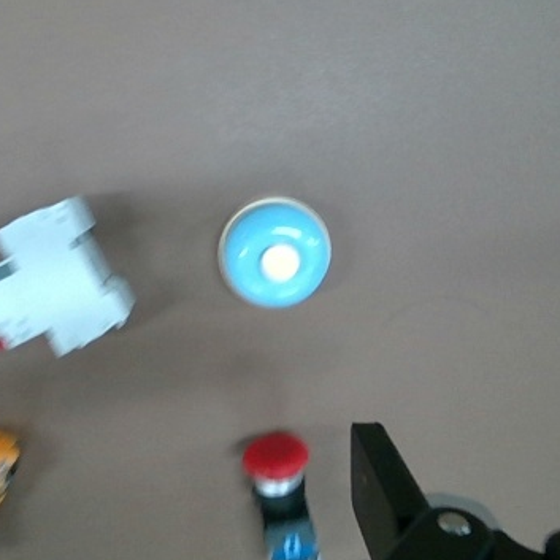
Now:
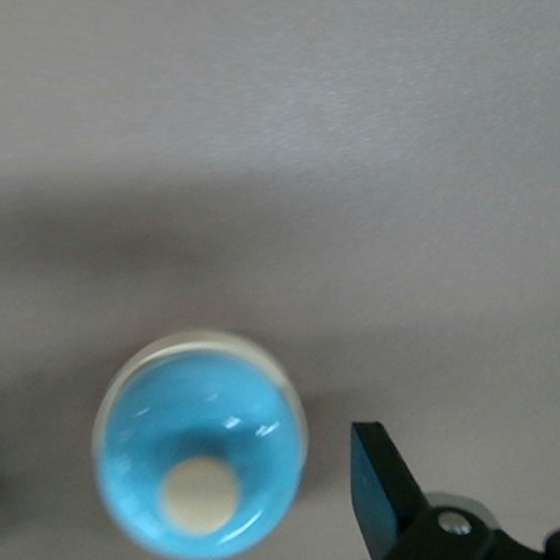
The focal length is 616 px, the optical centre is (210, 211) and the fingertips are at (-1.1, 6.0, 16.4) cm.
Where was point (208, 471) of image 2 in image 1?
[283, 249]
